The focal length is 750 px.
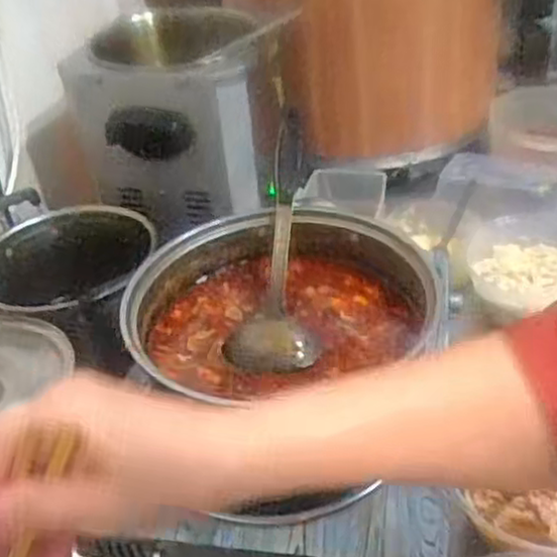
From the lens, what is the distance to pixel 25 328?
669 mm

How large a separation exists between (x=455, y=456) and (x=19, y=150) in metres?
0.698

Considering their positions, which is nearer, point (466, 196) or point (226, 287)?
point (226, 287)

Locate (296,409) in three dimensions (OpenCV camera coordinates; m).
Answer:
(0.008, 0.058, 0.335)

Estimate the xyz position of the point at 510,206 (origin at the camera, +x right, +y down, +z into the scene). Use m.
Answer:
(0.261, -0.082, 0.844)

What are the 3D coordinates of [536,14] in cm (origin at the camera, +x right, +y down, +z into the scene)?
(41.2, -42.3, 118.8)

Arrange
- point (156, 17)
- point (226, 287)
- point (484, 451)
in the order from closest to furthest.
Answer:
1. point (484, 451)
2. point (226, 287)
3. point (156, 17)

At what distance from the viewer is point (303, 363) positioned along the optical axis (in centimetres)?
56.7

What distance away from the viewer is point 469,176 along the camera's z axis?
888 mm

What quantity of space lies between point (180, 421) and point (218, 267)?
31.8 centimetres

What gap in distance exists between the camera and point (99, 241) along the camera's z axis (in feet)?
2.626

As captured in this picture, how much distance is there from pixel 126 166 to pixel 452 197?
371 mm

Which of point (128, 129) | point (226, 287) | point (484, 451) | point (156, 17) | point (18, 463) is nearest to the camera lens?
point (18, 463)

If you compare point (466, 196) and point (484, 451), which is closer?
point (484, 451)

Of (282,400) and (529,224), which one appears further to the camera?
(529,224)

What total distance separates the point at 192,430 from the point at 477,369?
0.433ft

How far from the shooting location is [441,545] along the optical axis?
1.657ft

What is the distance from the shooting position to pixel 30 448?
0.301 meters

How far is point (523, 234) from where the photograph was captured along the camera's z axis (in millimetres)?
779

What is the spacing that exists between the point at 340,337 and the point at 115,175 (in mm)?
351

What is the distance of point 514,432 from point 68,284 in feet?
2.001

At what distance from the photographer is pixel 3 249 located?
798mm

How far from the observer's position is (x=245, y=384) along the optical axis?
1.822ft
